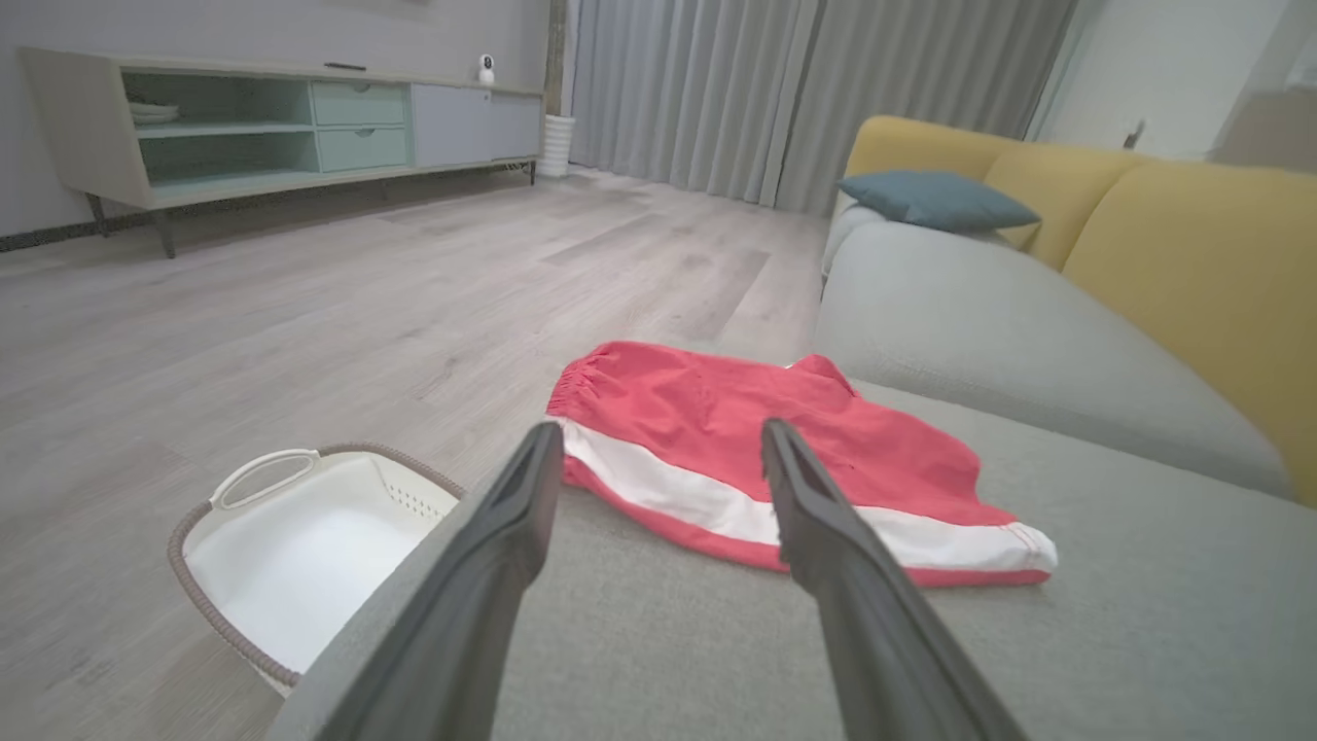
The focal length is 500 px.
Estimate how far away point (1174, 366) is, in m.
0.741
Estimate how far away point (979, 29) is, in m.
2.866
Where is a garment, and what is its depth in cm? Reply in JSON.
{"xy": [661, 410], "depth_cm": 32.6}
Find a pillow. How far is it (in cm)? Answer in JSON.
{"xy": [939, 202], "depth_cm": 153.0}
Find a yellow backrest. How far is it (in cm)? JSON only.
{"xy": [1196, 248], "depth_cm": 90.4}
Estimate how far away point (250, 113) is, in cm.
165.6
